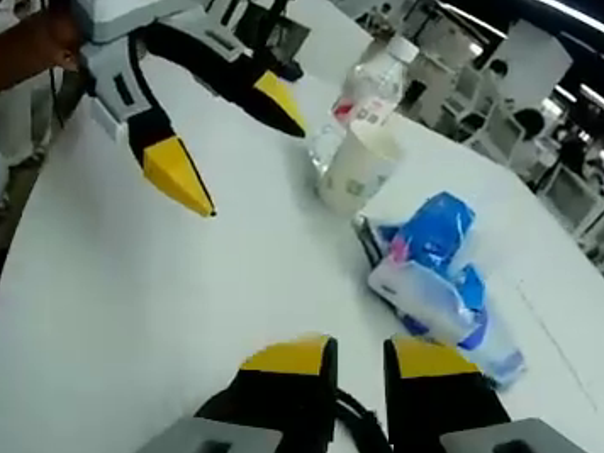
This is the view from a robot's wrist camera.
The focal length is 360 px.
Question: For my lab report, what is the width of the cup? [m] Answer in a sentence.
Answer: The span of the cup from edge to edge is 0.056 m.

Question: What's the overall length of the cup? [m] Answer in a sentence.
Answer: Measured along its longest side, the cup is about 0.103 m.

Question: Which of the two, the blue plastic tissue pack or the cup, is further from the camera? Answer in a sentence.
Answer: Depth comparison of the blue plastic tissue pack and the cup: the farther is the cup.

